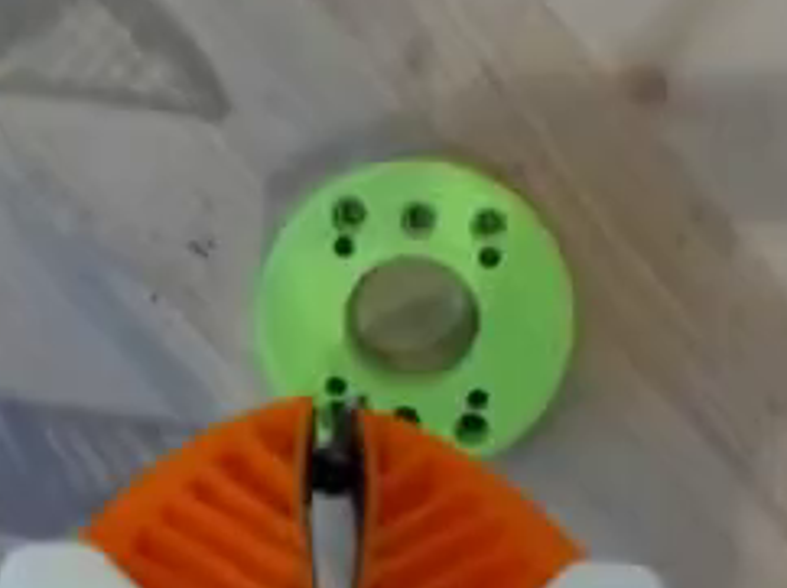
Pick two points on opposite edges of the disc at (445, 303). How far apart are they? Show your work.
Actual span: about 8.8 cm
Endpoints: (267, 260), (574, 335)
Span in the image = sqrt((574 - 267)^2 + (335 - 260)^2) = 316 px
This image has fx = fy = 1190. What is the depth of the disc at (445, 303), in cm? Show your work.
Distance from the camera = focal length * actual span / span in the image = 1190 * 8.8 / 316 = 33.1 cm
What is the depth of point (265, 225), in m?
0.35
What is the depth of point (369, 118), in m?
0.34
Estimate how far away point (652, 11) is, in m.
0.32
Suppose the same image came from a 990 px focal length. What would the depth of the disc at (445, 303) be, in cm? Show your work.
Distance from the camera = focal length * actual span / span in the image = 990 * 8.8 / 316 = 27.6 cm
